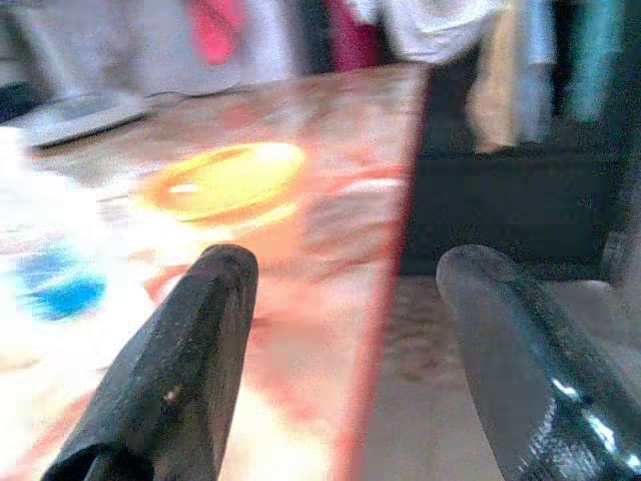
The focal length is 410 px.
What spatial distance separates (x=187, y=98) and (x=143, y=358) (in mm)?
946

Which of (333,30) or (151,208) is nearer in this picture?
(151,208)

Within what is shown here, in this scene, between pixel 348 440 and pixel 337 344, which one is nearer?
pixel 348 440

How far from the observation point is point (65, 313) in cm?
22.2

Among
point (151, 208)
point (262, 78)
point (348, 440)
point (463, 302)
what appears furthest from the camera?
point (262, 78)

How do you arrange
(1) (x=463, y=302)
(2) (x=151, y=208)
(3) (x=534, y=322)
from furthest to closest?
(2) (x=151, y=208) → (1) (x=463, y=302) → (3) (x=534, y=322)

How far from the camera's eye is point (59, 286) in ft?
0.696

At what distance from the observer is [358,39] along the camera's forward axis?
2.802 feet

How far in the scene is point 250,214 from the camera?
0.263 m

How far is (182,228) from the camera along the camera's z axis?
0.261 metres

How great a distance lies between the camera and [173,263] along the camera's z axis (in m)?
0.323

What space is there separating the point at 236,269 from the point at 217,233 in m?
0.179

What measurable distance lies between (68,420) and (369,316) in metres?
0.166

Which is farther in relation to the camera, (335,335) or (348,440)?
(335,335)

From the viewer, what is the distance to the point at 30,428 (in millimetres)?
212

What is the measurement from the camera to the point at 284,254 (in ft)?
0.986

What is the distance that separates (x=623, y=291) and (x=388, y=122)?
3.105 ft

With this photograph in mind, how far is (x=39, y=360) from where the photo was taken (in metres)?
0.257

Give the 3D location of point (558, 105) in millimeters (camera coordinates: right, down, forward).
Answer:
(523, -298, 907)

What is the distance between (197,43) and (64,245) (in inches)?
33.46

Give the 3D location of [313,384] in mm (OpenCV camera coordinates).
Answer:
(-4, 70, 198)

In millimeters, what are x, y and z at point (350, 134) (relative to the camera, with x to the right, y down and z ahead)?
(32, -125, 489)

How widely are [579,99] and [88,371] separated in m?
1.005
